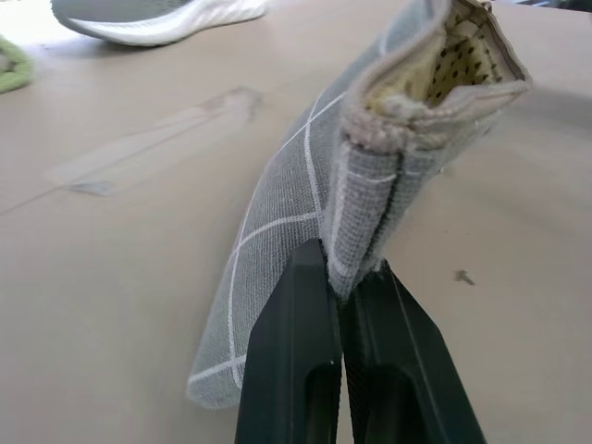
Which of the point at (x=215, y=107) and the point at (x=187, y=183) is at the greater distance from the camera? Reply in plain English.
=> the point at (x=215, y=107)
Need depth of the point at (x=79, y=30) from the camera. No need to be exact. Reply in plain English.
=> 371 mm from the camera.
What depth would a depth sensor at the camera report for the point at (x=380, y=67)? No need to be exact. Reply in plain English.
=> That's 67 mm.
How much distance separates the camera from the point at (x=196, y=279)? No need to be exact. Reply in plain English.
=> It's 156 mm away.
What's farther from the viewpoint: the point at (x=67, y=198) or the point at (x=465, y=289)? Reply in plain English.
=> Probably the point at (x=67, y=198).
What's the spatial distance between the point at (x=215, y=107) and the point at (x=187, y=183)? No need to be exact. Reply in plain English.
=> Roughly 96 mm in a straight line.
